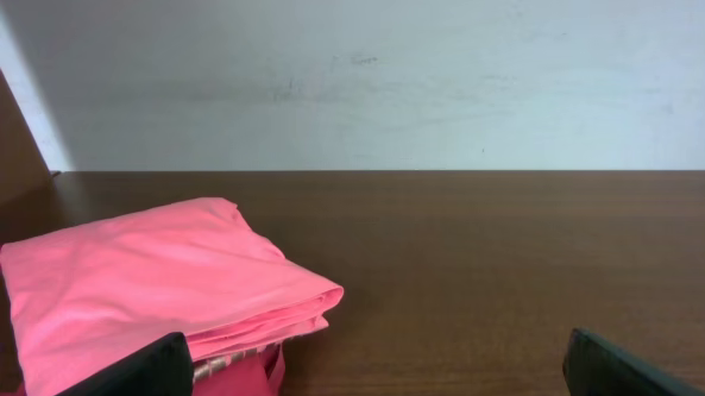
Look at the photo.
Q: In gripper-forward terms, how far away is the pink fabric at (127, 278) from the tips?
A: 15.2 cm
